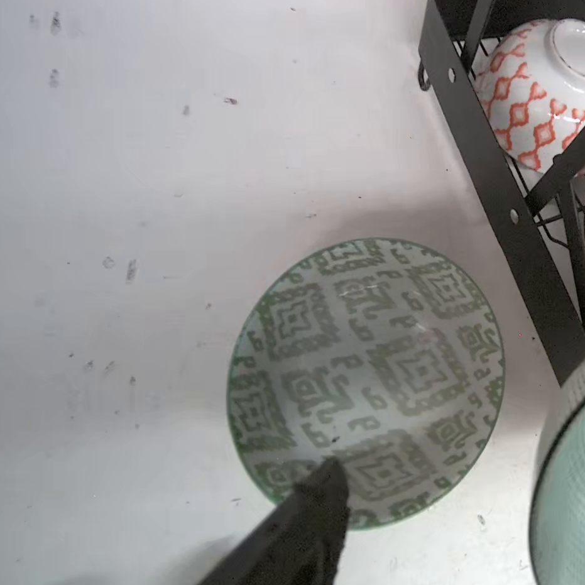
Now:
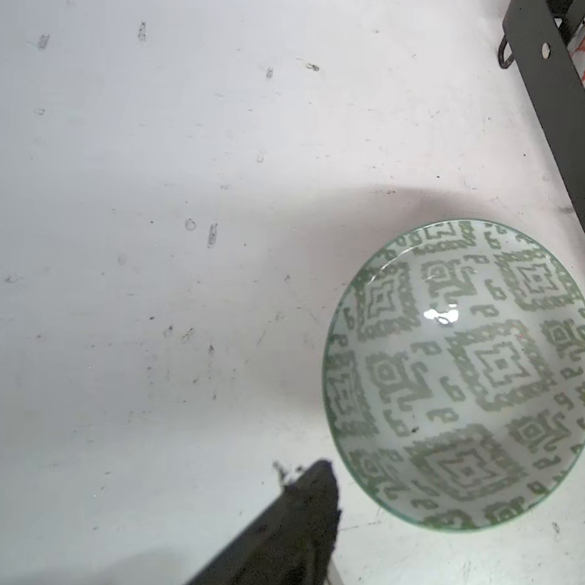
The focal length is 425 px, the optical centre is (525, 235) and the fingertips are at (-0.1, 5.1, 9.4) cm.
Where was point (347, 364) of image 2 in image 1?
[256, 383]
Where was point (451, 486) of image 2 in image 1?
[366, 488]
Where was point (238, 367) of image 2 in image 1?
[161, 395]
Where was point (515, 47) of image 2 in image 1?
[429, 70]
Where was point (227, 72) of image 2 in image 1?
[143, 112]
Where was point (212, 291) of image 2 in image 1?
[133, 323]
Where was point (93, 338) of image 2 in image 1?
[14, 377]
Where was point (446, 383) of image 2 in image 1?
[368, 393]
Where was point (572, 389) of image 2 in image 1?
[482, 389]
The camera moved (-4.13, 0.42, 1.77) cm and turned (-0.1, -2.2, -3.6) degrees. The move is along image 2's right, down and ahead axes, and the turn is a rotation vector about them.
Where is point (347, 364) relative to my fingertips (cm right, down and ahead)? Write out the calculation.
Match in image 1: (256, 383)
Lens distortion: small
With the camera's turn undone = (256, 383) rotated by (0.1, 2.2, 3.6) degrees = (270, 362)
Parallax in x = 270 − 347 = -77 px
Pixels from centre = 270 − 525 = -255 px
Depth = (focal length × move right − pixels from centre × move ahead) / parallax = (425 × (-4.13) − (-255) × 1.77) / (-77) = (-1755.25 − (-451.35)) / (-77) = -1303.9 / (-77) = 16.9 cm
Right of the camera ≈ -7.1 cm
Down from the camera ≈ 4.8 cm
Offset = (right, down, depth) − fingertips = (-7.1, 4.8, 16.9) − (-0.1, 5.1, 9.4) = (-7.0, -0.3, 7.5) cm
Between the fingers? no
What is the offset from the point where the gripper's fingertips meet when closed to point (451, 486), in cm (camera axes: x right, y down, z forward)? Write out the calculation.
Match in image 1: (366, 488)
Lens distortion: small
With the camera's turn undone = (366, 488) rotated by (0.1, 2.2, 3.6) degrees = (369, 474)
Parallax in x = 369 − 451 = -82 px
Pixels from centre = 369 − 525 = -156 px
Depth = (focal length × move right − pixels from centre × move ahead) / parallax = (425 × (-4.13) − (-156) × 1.77) / (-82) = (-1755.25 − (-276.12)) / (-82) = -1479.13 / (-82) = 18.0 cm
Right of the camera ≈ -3.1 cm
Down from the camera ≈ 10.0 cm
Offset = (right, down, depth) − fingertips = (-3.1, 10.0, 18.0) − (-0.1, 5.1, 9.4) = (-3.0, 4.9, 8.6) cm
Between the fingers? no
